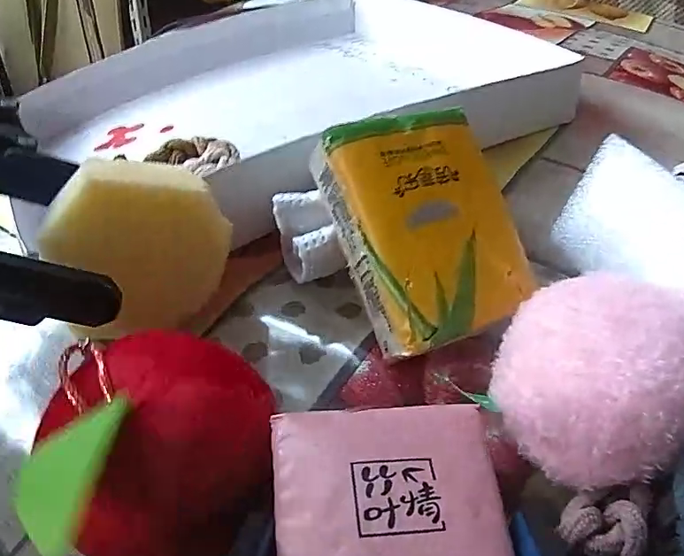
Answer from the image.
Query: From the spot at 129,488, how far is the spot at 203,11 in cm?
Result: about 134.1 centimetres
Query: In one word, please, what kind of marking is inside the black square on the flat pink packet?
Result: Writing
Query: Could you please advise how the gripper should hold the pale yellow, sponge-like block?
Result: Gently, without squeezing it hard
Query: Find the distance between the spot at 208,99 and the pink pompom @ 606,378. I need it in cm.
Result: about 33.1 centimetres
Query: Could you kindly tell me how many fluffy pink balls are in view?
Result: Just one
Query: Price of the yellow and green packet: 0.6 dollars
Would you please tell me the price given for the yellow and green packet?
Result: The yellow and green packet costs 0.6 dollars.
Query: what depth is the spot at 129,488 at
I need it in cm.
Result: about 10.9 centimetres
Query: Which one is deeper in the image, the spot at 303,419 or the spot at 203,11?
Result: the spot at 203,11
